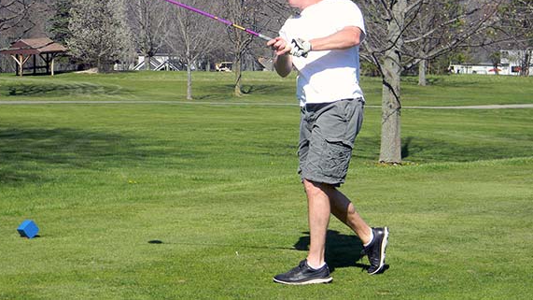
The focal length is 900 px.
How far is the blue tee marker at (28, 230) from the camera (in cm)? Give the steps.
Opposite edges: (16, 229), (39, 229)
Actual size parallel to the image plane ≈ 20.8 cm
Apparent size = 39 - 16 = 23 px
Distance from the camera = focal length · actual size / apparent size = 900 · 20.8 / 23 = 813.9 cm
